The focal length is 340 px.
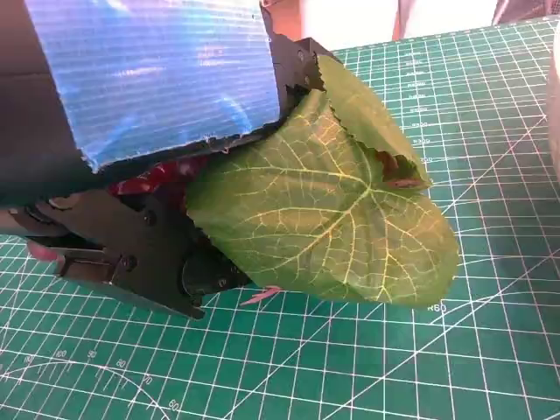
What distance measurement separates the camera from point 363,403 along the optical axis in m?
0.108

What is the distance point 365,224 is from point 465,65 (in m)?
0.208

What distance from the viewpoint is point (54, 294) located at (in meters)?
0.174

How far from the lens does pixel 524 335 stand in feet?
0.363

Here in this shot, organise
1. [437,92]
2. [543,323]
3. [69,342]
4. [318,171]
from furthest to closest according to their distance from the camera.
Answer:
[437,92] → [69,342] → [543,323] → [318,171]

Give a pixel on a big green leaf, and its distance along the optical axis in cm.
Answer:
(332, 206), 8.4 cm

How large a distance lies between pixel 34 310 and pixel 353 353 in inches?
6.19

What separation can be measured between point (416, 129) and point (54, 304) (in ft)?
0.707

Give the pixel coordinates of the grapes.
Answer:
(147, 179)

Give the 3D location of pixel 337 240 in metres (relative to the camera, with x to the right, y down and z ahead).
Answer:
(0.014, 0.007, 0.084)

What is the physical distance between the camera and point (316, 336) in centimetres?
12.7

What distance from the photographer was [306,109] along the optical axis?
84mm

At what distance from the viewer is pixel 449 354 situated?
11.2 centimetres

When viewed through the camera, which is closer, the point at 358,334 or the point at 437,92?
the point at 358,334

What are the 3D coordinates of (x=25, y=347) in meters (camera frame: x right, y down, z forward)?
(-0.116, 0.062, 0.156)

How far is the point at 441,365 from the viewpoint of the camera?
0.110 metres

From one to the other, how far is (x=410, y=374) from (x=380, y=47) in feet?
0.840

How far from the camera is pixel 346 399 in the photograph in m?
0.110

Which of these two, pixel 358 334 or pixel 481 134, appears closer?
pixel 358 334
